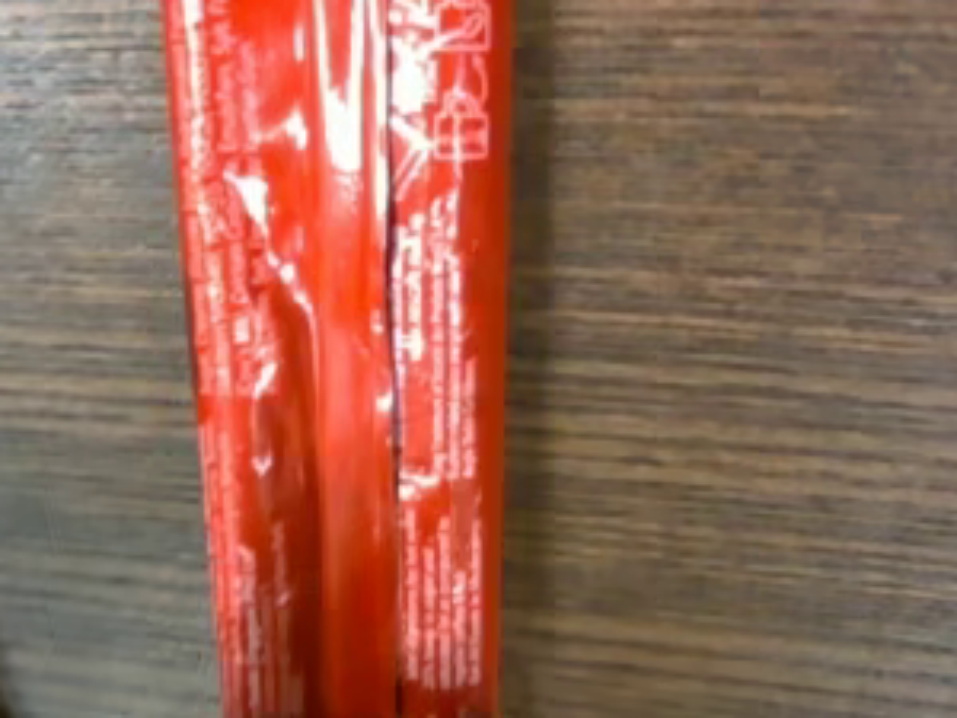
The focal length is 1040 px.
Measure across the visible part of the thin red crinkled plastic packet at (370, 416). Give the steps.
True size ≈ 2.6 cm
Opposite edges: (199, 416), (499, 416)
Apparent size = 499 − 199 = 300 px
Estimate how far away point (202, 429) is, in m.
0.092
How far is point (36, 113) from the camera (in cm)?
10.1
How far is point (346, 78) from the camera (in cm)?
8.2
